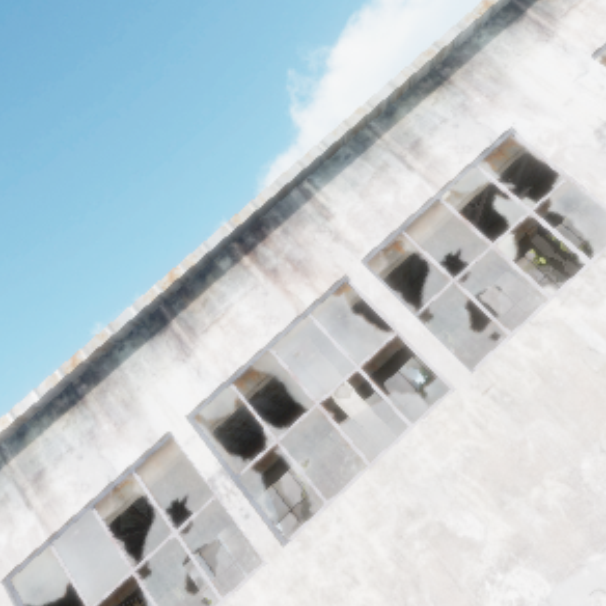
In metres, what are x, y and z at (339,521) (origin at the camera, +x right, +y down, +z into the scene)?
(0.51, 3.37, 10.99)

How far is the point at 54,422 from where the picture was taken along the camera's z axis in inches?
469

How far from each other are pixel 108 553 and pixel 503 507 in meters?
20.5

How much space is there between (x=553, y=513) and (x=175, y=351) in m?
6.53

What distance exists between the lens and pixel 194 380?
1178cm

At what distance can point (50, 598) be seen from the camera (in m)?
25.9

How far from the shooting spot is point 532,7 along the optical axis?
1262 centimetres

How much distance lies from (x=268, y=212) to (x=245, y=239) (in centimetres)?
67

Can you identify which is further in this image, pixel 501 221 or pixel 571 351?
pixel 501 221

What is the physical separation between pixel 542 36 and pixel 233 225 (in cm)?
685

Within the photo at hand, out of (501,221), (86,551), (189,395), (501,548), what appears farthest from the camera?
(501,221)

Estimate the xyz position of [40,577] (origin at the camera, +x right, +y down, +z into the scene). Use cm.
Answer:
(-556, 567, 1423)

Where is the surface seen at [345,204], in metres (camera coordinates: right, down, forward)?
(0.74, -1.86, 12.18)

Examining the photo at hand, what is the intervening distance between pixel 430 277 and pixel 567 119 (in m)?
18.1

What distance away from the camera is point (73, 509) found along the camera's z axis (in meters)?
11.5

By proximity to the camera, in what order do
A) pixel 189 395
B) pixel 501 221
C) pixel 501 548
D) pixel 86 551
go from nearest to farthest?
pixel 501 548 < pixel 189 395 < pixel 86 551 < pixel 501 221

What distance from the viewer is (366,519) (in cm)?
1095

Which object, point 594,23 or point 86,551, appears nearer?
point 594,23

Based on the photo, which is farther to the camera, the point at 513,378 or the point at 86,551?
the point at 86,551

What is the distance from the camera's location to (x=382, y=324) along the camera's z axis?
30148mm

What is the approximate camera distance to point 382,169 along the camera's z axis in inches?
482

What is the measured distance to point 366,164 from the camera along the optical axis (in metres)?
12.3

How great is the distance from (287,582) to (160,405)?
3478 millimetres
